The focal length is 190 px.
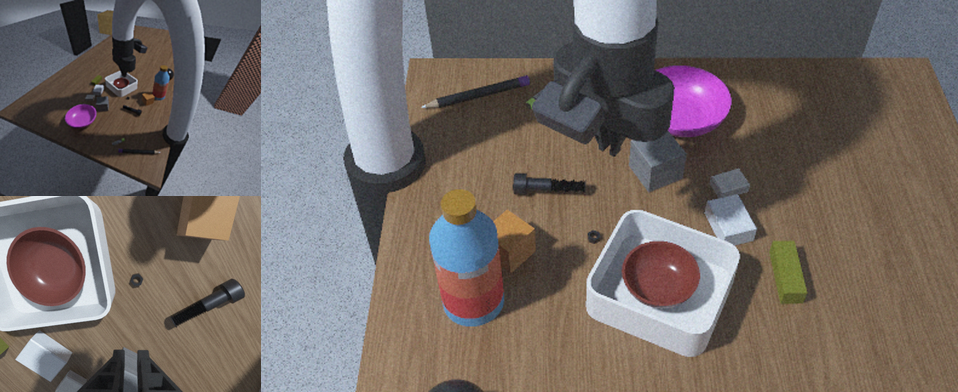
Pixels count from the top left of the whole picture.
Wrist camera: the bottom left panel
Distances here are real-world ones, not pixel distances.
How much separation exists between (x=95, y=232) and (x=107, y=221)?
4.5cm

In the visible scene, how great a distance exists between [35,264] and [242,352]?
27.6 cm

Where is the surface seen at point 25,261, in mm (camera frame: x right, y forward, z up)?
(-113, 207, 35)

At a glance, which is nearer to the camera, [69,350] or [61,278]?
[61,278]

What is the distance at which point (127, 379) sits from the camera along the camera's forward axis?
8.26 inches

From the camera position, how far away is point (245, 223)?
204mm

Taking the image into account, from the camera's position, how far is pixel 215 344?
0.808ft

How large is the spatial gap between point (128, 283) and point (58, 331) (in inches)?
4.32

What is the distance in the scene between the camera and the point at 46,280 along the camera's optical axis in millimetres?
220

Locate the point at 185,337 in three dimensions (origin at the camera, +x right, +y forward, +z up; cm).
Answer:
(7.0, 24.5, -5.5)

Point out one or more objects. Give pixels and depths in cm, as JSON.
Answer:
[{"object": "bowl", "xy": [46, 266], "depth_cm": 21.5}, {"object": "bolt", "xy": [211, 301], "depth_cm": 21.0}, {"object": "block", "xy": [44, 356], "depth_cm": 22.9}, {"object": "tray", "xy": [81, 232], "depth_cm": 20.8}, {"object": "cube", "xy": [207, 217], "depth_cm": 16.7}, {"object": "nut", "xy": [137, 283], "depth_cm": 21.9}]

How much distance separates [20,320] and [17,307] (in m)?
0.029

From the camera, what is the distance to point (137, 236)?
0.691 feet

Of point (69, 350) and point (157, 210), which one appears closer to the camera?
point (157, 210)

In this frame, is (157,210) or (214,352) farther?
(214,352)

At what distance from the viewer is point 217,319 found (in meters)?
0.237

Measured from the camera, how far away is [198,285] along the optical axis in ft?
0.738

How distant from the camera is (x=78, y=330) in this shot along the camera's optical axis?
245 millimetres
